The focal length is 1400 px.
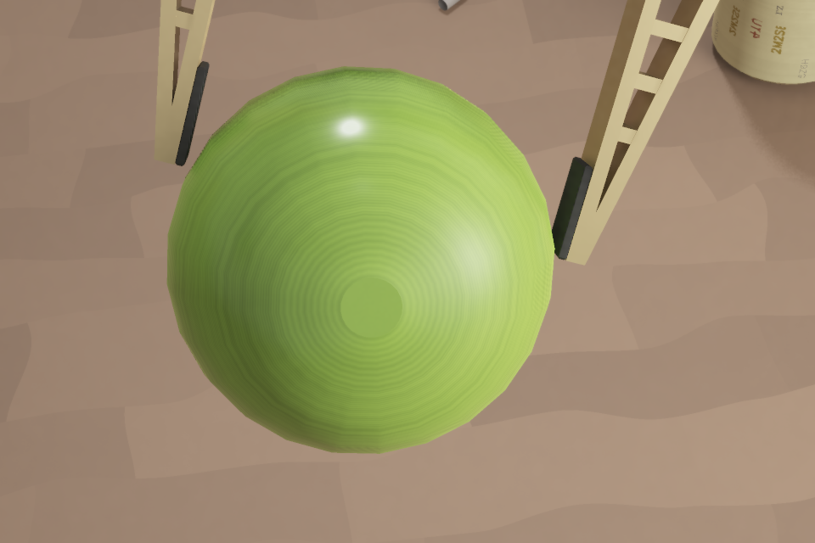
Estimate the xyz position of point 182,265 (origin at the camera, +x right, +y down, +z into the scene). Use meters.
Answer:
(-0.045, -0.001, 0.278)

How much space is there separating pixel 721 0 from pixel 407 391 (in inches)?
17.19

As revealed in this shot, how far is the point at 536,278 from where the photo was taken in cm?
27.9

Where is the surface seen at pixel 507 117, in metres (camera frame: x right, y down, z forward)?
(0.047, -0.072, 0.656)

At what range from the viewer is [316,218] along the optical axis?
26.0cm

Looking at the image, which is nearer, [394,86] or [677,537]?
[394,86]

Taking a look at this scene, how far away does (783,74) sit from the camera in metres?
0.650

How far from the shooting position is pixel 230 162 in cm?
27.2

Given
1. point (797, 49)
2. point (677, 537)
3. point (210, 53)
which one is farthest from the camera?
point (210, 53)

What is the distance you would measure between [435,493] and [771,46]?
0.884ft

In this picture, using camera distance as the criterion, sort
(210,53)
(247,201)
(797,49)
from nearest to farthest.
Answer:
(247,201) < (797,49) < (210,53)

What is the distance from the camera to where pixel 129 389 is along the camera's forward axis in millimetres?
562

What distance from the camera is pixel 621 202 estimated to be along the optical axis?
61.7 cm

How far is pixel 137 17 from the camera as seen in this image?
0.718 m

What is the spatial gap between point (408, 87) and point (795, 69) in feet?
1.355

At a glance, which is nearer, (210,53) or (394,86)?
(394,86)

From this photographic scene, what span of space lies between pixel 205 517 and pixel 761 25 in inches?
13.05

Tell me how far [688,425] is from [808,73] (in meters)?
0.203

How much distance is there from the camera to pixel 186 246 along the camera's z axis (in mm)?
276

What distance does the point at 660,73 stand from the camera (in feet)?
0.969

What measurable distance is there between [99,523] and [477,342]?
29.3 centimetres

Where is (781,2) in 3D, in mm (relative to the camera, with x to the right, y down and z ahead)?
(166, -120, 620)
